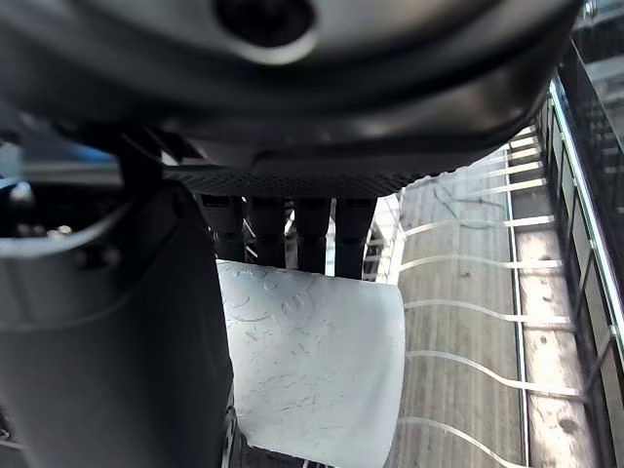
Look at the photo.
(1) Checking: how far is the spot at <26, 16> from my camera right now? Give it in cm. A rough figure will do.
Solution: around 4 centimetres
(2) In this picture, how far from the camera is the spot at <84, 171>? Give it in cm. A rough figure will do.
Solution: around 5 centimetres
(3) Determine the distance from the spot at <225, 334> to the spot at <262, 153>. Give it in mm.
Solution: around 44 millimetres
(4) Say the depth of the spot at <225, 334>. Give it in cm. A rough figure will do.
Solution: around 7 centimetres
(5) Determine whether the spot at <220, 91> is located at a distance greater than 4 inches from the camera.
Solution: no
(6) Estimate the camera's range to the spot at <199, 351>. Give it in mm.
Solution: around 62 millimetres
